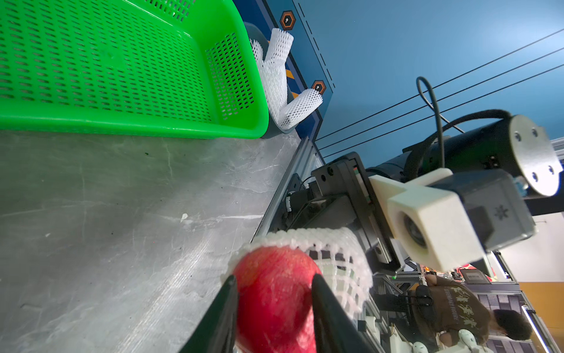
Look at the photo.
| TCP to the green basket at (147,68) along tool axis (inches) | 10.3 |
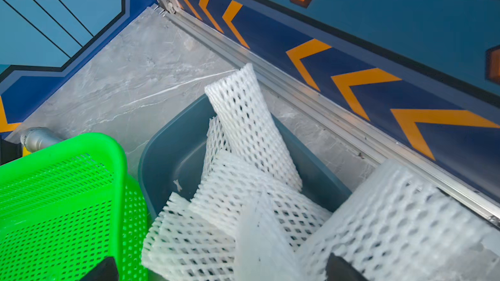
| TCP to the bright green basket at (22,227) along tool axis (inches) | 8.1 |
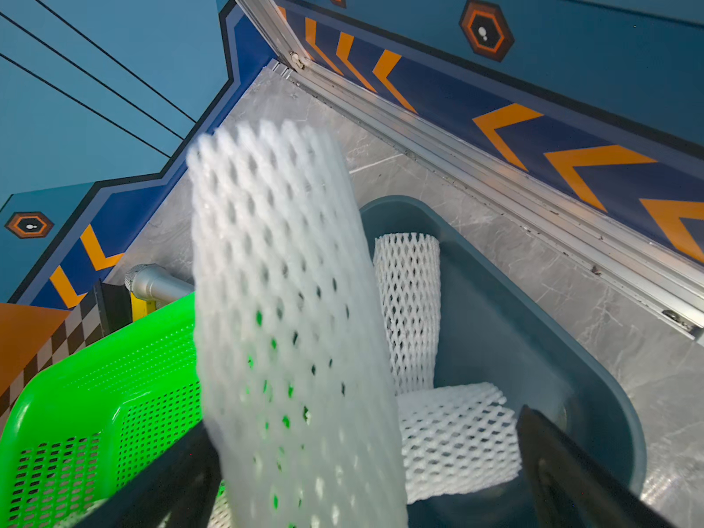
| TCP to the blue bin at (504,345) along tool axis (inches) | 5.0 |
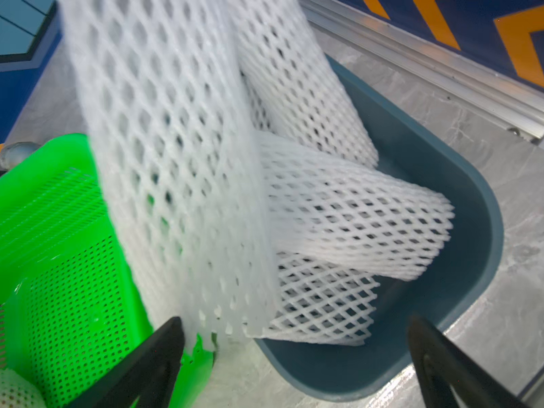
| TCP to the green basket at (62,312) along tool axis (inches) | 5.6 |
